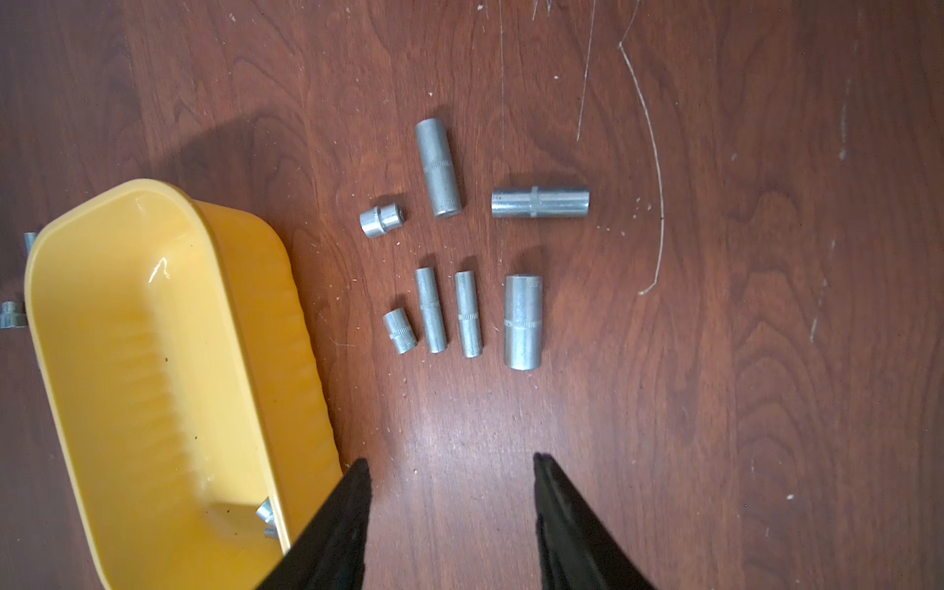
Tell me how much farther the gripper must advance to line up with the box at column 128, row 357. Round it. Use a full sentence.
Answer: The fingertips would draw even with the box at column 128, row 357 after a forward move of 13cm.
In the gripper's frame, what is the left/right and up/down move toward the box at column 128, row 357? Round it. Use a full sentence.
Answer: The sideways and vertical offset from the gripper's axis to the box at column 128, row 357 is 25cm left and 6cm down.
